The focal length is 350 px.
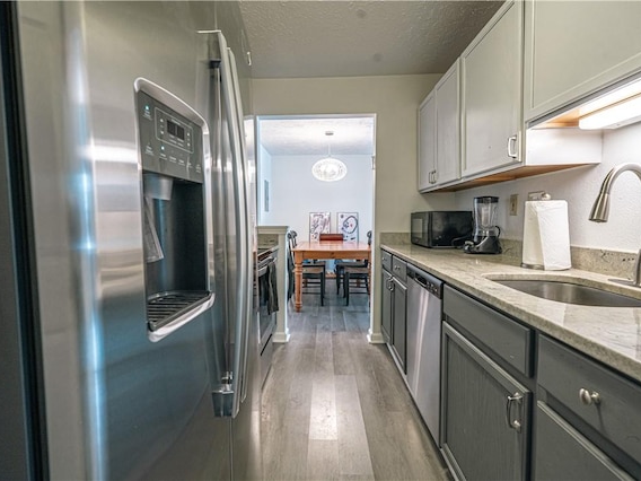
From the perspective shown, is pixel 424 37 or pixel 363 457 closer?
pixel 363 457

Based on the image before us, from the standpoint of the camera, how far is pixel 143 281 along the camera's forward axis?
51 cm

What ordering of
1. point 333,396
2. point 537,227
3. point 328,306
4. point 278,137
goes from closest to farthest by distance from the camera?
point 537,227, point 333,396, point 328,306, point 278,137

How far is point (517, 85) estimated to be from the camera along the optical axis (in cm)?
156

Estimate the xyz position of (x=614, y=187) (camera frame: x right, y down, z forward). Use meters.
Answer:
(1.19, -0.21, 1.45)

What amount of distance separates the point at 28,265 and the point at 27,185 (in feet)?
0.28

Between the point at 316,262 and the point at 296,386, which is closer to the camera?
the point at 296,386

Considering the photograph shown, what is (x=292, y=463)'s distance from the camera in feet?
5.44

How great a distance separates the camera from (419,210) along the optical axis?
10.7ft

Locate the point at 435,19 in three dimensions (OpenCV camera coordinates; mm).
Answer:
(739, -1429, 2288)

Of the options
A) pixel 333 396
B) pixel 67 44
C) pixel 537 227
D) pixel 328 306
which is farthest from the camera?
pixel 328 306

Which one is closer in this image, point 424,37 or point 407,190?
point 424,37

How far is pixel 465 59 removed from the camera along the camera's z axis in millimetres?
2118

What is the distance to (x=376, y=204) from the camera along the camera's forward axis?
3.26 metres

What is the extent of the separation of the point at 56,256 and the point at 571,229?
197 cm

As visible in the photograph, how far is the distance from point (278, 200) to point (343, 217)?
1388 mm

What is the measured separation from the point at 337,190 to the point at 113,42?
679 cm

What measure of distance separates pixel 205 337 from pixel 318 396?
1.74m

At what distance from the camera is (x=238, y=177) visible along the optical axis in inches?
33.3

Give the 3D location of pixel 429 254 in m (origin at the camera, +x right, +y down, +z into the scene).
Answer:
(0.72, 0.09, 2.34)

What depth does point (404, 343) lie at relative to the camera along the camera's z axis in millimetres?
2336

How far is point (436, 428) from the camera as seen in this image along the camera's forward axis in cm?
165

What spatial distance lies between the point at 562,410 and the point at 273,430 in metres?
1.51
